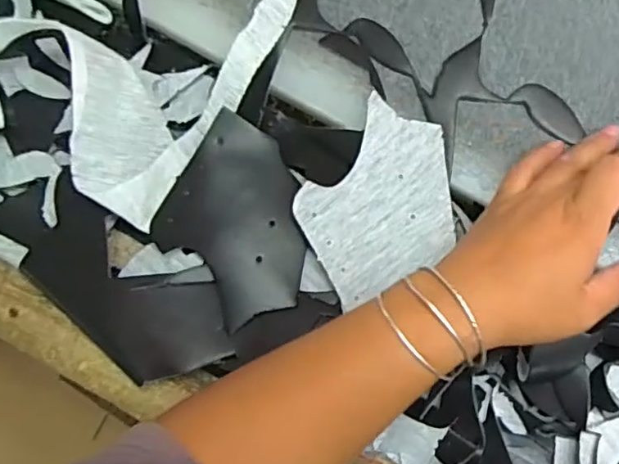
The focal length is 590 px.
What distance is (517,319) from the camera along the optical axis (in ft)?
0.956

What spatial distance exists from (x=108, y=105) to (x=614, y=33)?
0.334m

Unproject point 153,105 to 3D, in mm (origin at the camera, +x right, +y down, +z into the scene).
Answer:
(-105, -86, 458)

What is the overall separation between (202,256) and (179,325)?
0.051 metres

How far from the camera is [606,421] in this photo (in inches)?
13.73

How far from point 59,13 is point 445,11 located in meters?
0.283

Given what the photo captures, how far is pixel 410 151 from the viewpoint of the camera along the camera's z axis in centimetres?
38.3

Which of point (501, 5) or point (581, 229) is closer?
point (581, 229)

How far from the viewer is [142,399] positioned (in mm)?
386

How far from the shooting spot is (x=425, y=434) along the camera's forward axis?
36.9 cm

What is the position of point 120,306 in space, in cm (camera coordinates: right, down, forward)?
(-11.8, 5.1, 40.9)

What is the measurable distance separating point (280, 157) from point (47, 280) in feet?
0.576

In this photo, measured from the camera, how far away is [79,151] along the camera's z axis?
423mm

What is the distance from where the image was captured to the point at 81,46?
43.1cm

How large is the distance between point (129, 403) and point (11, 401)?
4.546 feet

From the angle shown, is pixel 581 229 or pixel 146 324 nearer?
pixel 581 229

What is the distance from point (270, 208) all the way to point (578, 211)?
0.209 m

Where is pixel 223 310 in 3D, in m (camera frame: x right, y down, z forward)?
(-0.054, 0.055, 0.409)

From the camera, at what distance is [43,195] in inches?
17.79

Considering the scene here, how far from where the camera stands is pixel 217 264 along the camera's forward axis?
41.7 centimetres
